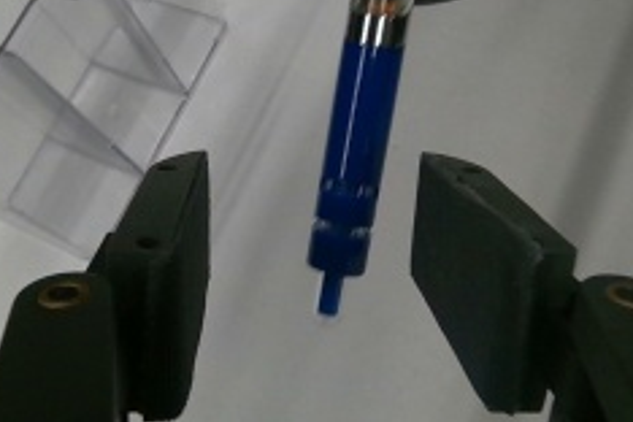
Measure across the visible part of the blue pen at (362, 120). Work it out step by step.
Actual span: about 1.1 cm
Endpoints: (330, 115), (389, 125)
Span in pixels = sqrt((389 - 330)^2 + (125 - 115)^2) = 60 px
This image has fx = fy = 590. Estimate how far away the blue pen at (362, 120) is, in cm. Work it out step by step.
Distance = focal length * actual span / span in pixels = 590 * 1.1 / 60 = 10.8 cm
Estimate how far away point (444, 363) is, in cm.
20.8
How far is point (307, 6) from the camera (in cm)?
27.0
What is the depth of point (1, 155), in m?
0.177
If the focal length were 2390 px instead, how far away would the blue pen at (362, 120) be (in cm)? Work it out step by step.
Distance = focal length * actual span / span in pixels = 2390 * 1.1 / 60 = 43.8 cm
